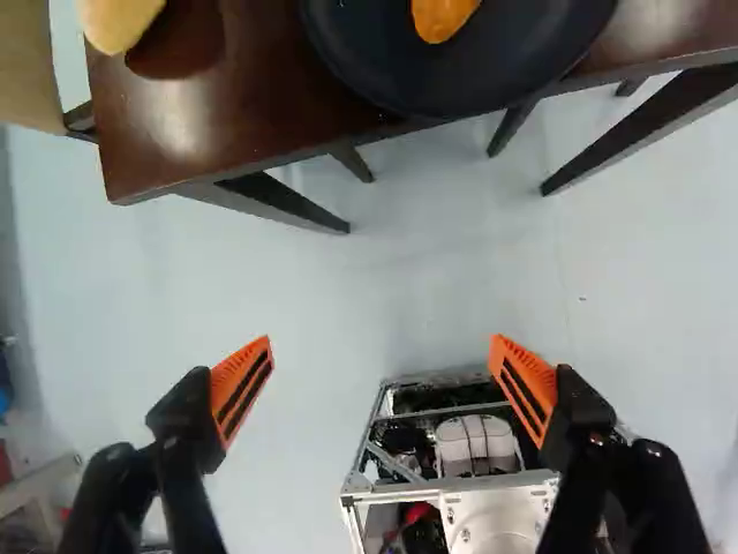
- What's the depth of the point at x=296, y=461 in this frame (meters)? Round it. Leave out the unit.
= 1.05
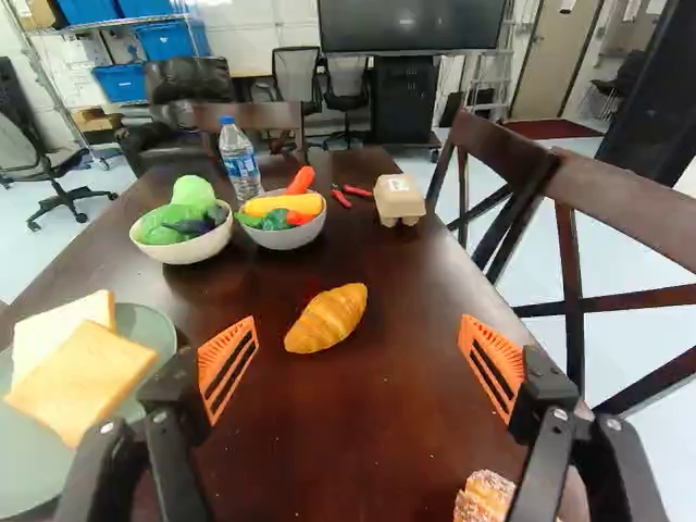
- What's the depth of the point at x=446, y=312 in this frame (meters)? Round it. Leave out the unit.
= 0.39
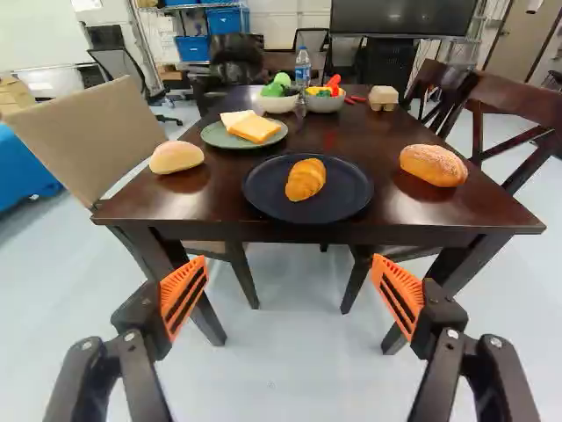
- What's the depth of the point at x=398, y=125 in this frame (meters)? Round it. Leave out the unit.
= 0.67
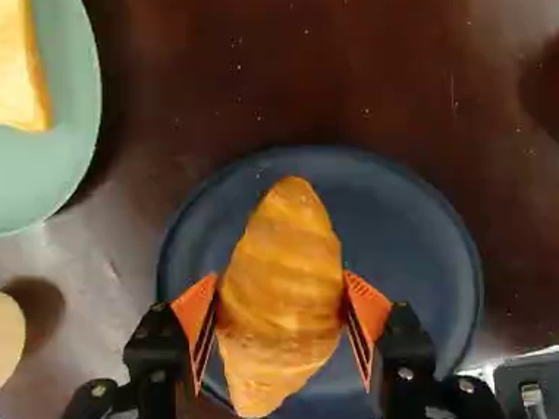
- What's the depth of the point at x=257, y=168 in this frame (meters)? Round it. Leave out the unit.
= 0.25
